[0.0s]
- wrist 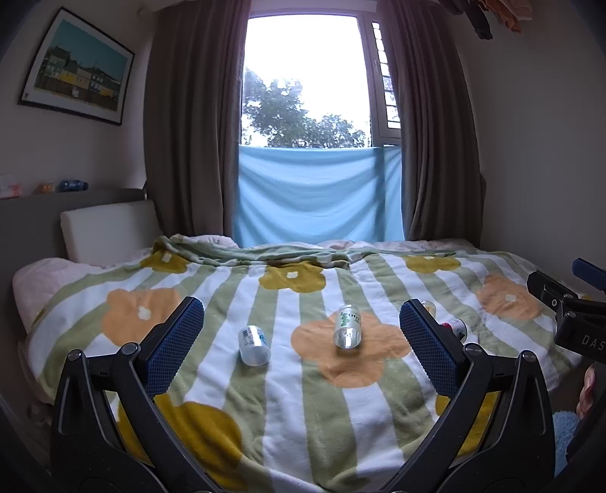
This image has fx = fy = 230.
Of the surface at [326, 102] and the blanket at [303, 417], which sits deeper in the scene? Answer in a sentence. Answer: That's the surface at [326, 102].
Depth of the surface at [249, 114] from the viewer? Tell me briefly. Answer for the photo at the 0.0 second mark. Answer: Roughly 133.6 cm.
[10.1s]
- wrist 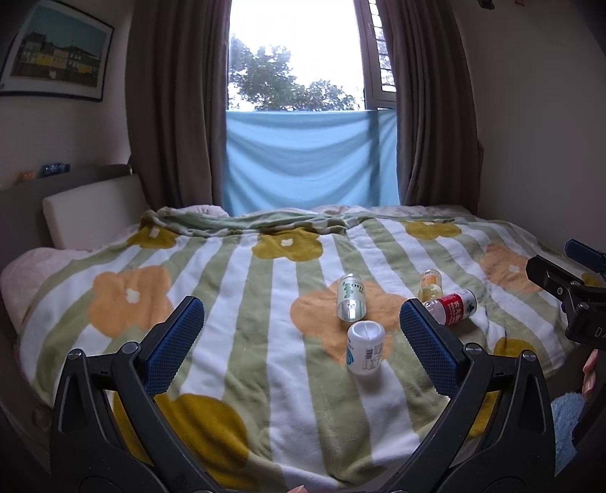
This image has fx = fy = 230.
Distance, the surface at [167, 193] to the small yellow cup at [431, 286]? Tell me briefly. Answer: About 126.3 cm apart.
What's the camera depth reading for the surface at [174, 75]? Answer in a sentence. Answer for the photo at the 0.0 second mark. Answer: That's 100.8 cm.
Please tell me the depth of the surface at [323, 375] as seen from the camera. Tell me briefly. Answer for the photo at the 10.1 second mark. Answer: Looks like 32.8 cm.
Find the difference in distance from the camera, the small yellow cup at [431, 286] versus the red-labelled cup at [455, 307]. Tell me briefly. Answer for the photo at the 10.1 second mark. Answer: Around 9.7 cm deeper.
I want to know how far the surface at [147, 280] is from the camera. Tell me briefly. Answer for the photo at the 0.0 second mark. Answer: Maybe 64.8 cm.
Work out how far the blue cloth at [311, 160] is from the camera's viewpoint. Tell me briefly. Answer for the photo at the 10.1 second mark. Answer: Close to 131.3 cm.
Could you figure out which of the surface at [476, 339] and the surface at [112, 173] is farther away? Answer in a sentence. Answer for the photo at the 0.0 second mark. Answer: That's the surface at [112, 173].
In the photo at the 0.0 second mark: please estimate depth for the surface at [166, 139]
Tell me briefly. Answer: Somewhere near 109.0 cm.
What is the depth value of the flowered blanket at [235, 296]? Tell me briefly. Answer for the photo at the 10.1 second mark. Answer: Approximately 55.1 cm.
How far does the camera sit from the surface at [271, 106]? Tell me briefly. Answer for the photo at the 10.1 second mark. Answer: 123.3 cm or so.
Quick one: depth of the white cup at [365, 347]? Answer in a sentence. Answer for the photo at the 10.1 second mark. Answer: It's 31.4 cm away.
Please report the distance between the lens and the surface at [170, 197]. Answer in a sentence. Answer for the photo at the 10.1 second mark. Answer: It's 111.6 cm away.
